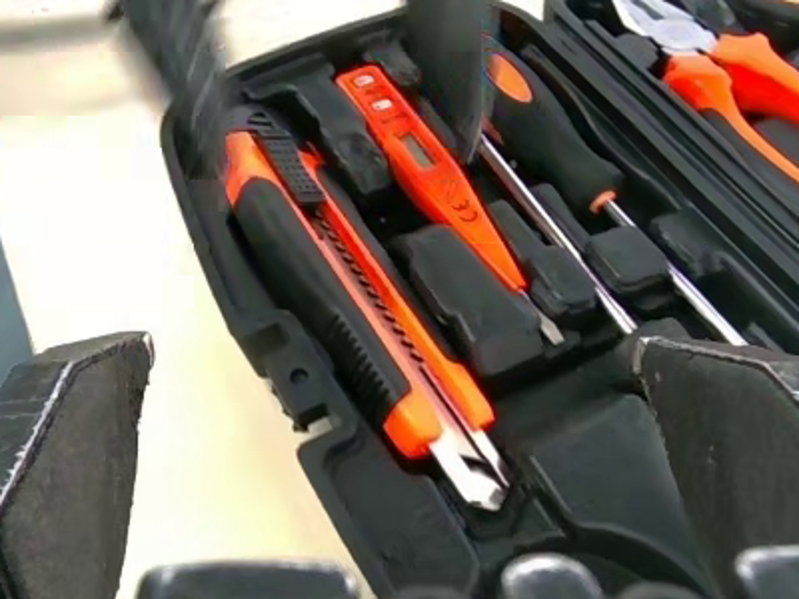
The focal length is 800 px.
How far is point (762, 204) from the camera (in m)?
0.231
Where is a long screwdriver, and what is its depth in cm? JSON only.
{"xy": [316, 254], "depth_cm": 22.9}
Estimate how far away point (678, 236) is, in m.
0.233
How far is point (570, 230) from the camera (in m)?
0.241
